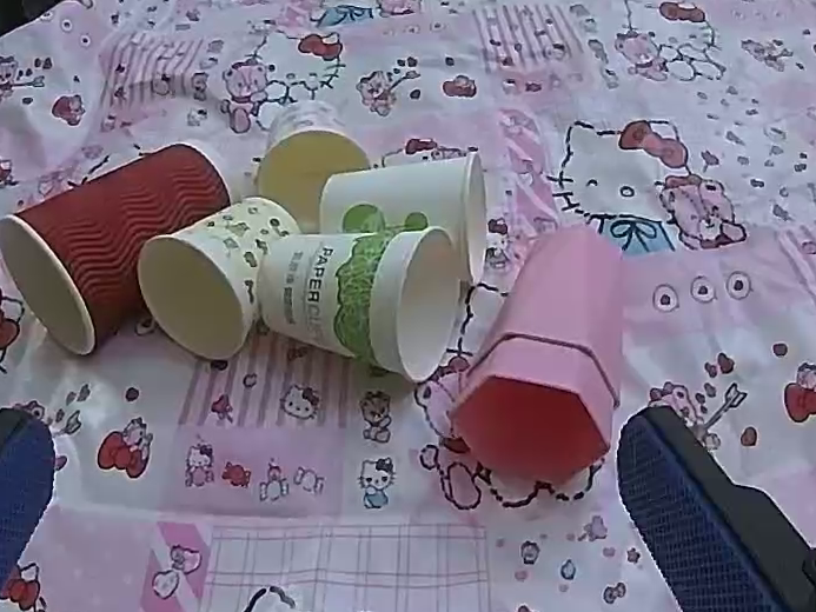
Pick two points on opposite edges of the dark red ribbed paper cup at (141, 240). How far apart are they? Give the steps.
Real size ≈ 13.2 cm
Endpoints: (22, 296), (230, 199)
Apparent size = √((230 − 22)² + (296 − 199)²) = 230 px
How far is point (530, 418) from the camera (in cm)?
27.4
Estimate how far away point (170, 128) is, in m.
0.553
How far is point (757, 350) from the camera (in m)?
0.314
